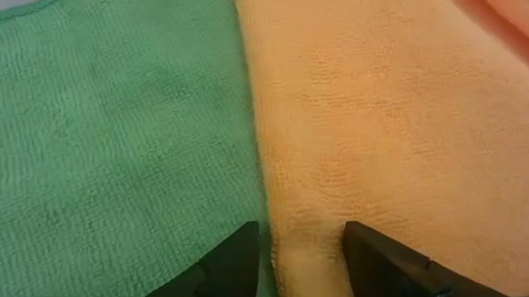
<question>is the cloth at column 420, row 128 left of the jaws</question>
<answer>No</answer>
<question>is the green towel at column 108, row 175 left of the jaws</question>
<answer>Yes</answer>
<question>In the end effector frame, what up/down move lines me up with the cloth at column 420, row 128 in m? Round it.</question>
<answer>Up by 0.03 meters</answer>
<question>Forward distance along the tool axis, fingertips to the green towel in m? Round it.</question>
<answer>About 0.01 meters</answer>
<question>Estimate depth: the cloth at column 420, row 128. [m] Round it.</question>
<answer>About 0.13 meters</answer>
